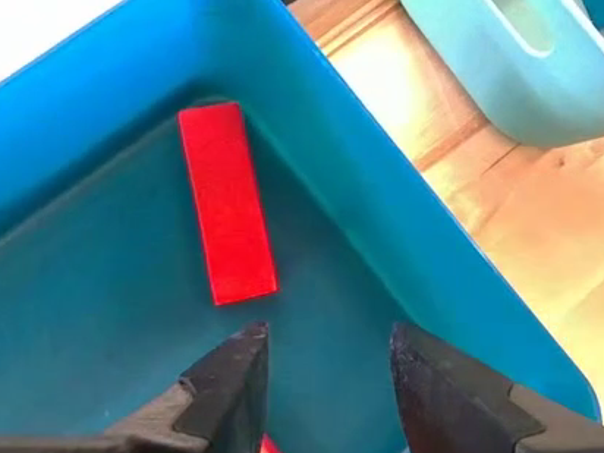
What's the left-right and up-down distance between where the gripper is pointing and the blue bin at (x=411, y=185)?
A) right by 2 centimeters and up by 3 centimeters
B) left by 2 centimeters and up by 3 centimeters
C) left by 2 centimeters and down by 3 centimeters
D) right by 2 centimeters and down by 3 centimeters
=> A
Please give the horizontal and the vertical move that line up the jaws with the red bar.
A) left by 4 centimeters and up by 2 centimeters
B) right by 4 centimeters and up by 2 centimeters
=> A
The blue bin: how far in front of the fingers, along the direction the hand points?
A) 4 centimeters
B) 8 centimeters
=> A
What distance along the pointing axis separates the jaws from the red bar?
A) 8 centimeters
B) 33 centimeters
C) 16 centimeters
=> A
